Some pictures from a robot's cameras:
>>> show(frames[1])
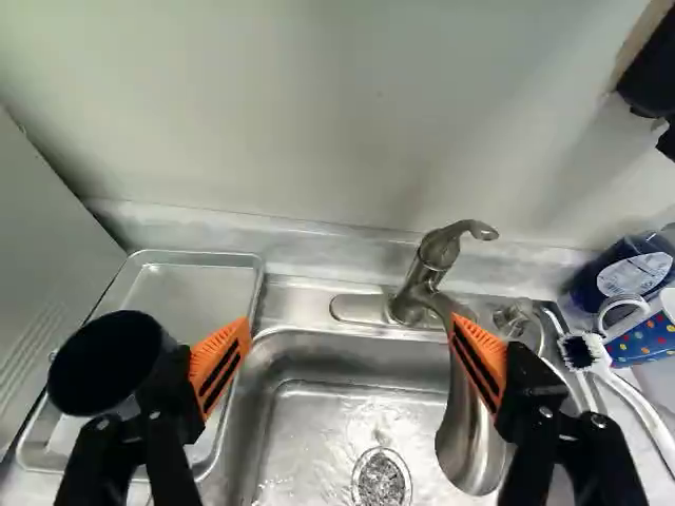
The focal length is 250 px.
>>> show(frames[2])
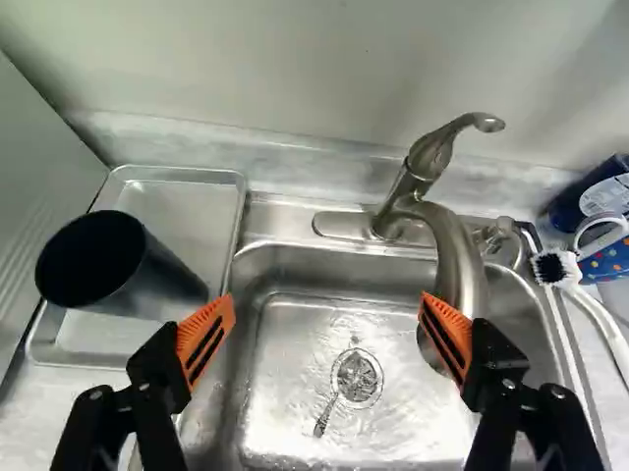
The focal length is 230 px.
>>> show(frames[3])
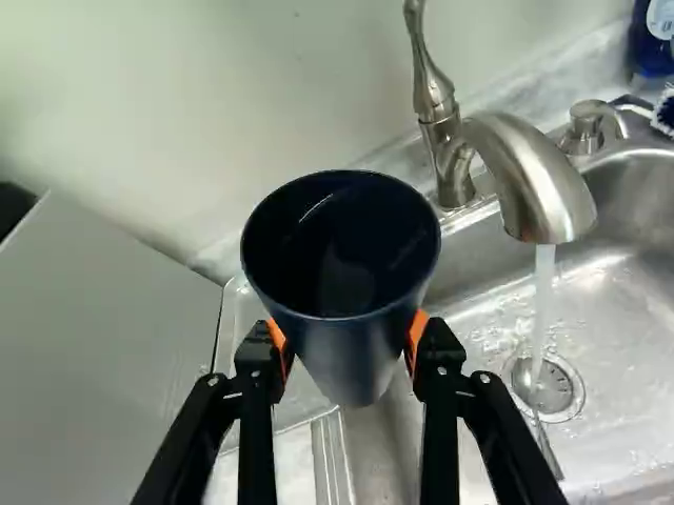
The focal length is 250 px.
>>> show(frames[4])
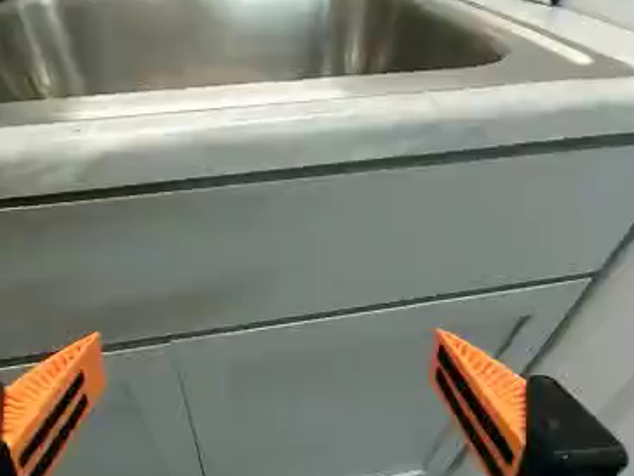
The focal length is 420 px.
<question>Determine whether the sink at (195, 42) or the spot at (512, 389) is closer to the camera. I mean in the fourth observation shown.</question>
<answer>the spot at (512, 389)</answer>
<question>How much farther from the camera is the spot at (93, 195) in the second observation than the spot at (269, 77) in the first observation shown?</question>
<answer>9.8 cm</answer>
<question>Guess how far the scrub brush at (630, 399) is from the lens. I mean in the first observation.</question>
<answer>37.8 cm</answer>
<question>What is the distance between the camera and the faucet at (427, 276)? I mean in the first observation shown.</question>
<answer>32.6 cm</answer>
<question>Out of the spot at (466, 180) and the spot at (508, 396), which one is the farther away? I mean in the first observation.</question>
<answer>the spot at (466, 180)</answer>
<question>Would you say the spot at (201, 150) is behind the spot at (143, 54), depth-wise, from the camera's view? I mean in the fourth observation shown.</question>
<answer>no</answer>
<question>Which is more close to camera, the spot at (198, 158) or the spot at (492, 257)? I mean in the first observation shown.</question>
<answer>the spot at (198, 158)</answer>
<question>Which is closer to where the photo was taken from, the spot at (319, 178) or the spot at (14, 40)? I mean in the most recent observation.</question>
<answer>the spot at (319, 178)</answer>
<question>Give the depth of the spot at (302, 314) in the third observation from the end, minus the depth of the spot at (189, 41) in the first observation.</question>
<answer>29.8 cm</answer>
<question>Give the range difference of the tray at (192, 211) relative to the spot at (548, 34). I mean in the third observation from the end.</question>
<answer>16.0 cm</answer>
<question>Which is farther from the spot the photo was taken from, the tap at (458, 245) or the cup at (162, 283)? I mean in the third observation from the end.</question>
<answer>the cup</answer>
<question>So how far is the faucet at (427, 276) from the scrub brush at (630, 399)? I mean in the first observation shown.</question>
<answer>39.5 cm</answer>
